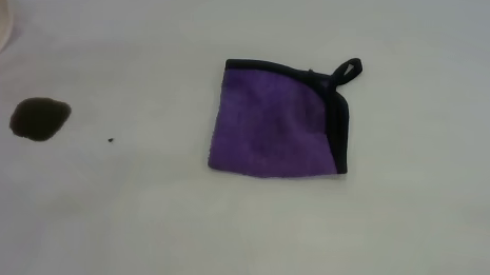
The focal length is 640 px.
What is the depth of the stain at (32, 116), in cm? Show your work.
Real span ≈ 4.7 cm
Edges: (14, 111), (63, 126)
Apparent span = √((63 - 14)² + (126 - 111)²) = 51 px
Depth = focal length · real span / apparent span = 640 · 4.7 / 51 = 59.0 cm
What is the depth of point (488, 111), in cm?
60.9
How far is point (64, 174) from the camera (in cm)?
55.2
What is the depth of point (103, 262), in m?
0.510
